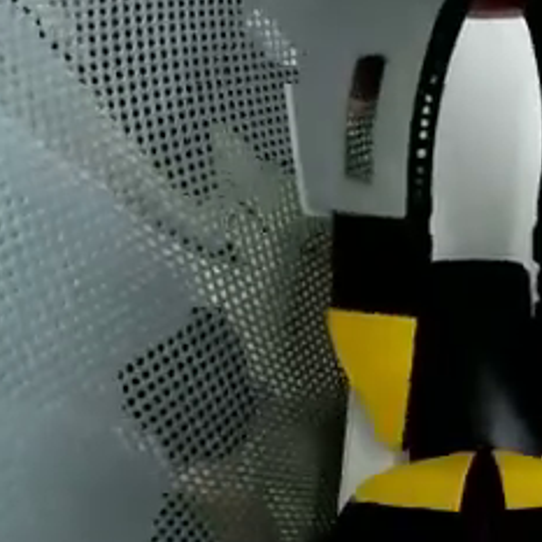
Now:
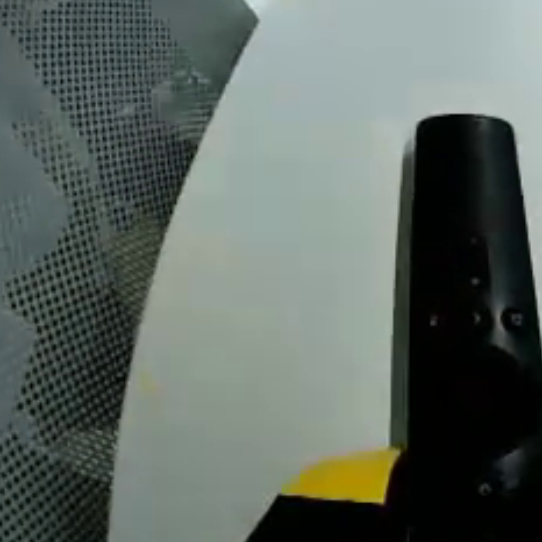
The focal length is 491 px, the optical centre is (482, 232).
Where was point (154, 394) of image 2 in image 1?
hidden
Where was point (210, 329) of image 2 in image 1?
hidden
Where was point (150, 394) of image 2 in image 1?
hidden
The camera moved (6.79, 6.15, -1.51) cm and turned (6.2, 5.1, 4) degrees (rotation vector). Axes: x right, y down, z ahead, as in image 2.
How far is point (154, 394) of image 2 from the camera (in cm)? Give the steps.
Same point in image 1: hidden, so can't triangulate
Depth ~ 12.7 cm
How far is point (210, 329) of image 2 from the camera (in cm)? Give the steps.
Same point in image 1: hidden, so can't triangulate
Depth ~ 14.4 cm
